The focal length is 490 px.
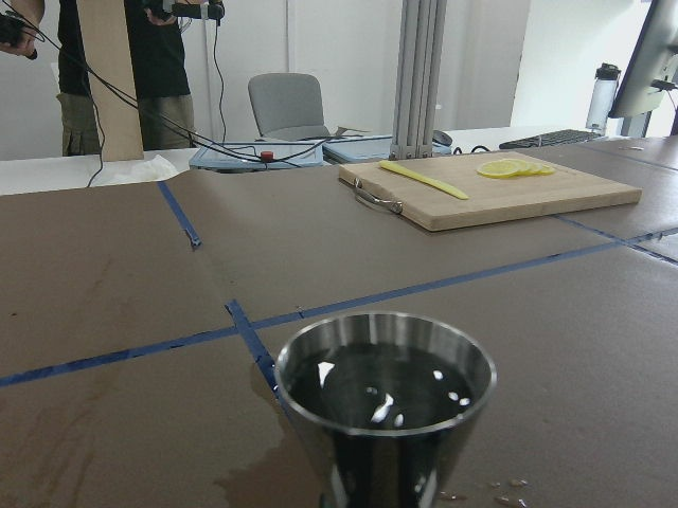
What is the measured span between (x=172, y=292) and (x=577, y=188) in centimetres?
51.5

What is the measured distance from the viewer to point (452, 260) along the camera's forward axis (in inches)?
17.98

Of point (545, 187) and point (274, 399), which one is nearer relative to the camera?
point (274, 399)

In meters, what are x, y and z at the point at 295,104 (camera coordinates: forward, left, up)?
(2.301, 0.208, 0.714)

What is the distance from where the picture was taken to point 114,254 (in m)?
0.449

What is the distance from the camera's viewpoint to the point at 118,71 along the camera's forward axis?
1122 mm

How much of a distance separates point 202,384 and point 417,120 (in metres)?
0.606

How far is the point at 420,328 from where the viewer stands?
23.5 cm

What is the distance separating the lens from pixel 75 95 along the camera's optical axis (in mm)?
1413

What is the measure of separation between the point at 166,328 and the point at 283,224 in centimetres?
21.7

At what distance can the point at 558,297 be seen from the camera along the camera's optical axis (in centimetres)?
39.7

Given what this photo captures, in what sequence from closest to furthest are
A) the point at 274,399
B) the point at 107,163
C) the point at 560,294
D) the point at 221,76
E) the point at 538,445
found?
the point at 538,445, the point at 274,399, the point at 560,294, the point at 107,163, the point at 221,76

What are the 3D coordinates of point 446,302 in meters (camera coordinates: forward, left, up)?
(0.385, -0.084, -0.035)

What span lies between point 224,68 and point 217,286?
231.5cm

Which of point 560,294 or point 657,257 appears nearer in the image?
point 560,294

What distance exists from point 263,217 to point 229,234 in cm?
6.0

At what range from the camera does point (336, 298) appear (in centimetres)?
38.5

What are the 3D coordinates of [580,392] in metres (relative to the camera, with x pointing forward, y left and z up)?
(0.290, -0.142, -0.080)

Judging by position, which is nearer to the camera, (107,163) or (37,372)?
(37,372)

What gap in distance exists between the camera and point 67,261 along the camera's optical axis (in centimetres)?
43.2

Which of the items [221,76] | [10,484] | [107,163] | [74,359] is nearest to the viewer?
[10,484]

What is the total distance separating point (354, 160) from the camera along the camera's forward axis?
1.146 metres

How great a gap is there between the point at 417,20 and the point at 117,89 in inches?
29.37
